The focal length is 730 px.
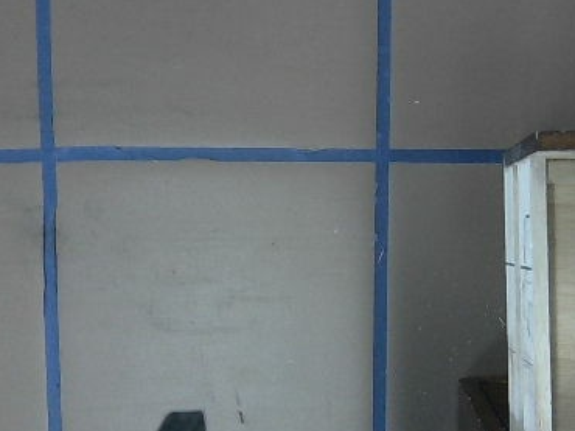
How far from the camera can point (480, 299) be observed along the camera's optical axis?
1.674 ft

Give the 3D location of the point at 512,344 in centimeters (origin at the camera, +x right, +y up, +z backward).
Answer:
(13.8, -7.9, -43.2)

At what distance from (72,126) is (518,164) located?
0.313 metres

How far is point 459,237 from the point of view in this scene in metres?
0.510

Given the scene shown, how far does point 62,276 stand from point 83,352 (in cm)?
5.7

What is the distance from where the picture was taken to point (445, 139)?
50.9cm

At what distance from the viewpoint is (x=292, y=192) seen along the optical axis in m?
0.520

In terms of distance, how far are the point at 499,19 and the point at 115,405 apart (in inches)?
15.31

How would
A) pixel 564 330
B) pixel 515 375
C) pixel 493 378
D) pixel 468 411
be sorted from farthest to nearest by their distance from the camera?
pixel 493 378
pixel 468 411
pixel 515 375
pixel 564 330

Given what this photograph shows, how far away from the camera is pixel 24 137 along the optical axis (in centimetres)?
53.7

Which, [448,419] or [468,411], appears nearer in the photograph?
[468,411]

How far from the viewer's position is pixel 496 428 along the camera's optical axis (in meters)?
0.412

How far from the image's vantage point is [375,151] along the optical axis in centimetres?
51.4

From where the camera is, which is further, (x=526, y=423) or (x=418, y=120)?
(x=418, y=120)

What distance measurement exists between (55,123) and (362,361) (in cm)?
27.5

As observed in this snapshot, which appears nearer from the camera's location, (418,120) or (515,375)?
(515,375)

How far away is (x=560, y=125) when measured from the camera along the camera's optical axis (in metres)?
0.500

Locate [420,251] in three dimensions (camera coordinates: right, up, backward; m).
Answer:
(0.095, -0.026, -0.513)

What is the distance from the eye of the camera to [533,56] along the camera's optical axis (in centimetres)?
50.1

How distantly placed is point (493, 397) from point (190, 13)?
336mm

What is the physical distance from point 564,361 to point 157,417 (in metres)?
0.297

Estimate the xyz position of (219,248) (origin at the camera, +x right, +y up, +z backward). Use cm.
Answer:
(-4.8, -2.3, -52.7)

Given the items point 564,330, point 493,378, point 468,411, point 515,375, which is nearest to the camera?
point 564,330
